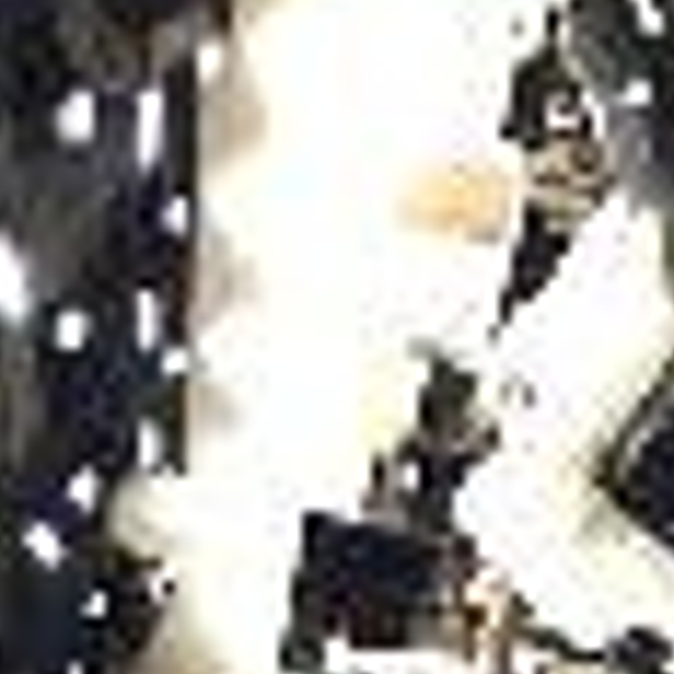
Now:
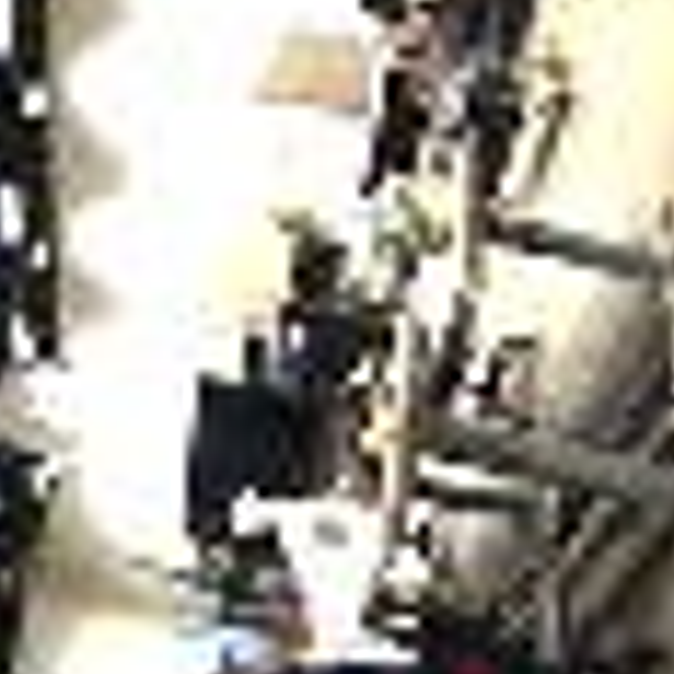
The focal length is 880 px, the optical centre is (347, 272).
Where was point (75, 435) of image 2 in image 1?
[192, 543]
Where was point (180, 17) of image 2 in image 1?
[319, 138]
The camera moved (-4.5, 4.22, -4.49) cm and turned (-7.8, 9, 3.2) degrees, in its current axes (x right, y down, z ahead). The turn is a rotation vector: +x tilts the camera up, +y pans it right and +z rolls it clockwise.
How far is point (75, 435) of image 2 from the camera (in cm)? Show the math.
Match in image 1: (192, 543)
Lens distortion: too large to triangulate
Estimated depth ≈ 709.6 cm
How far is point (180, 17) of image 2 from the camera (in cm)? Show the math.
Match in image 1: (319, 138)
Lens distortion: too large to triangulate
Estimated depth ≈ 562.8 cm
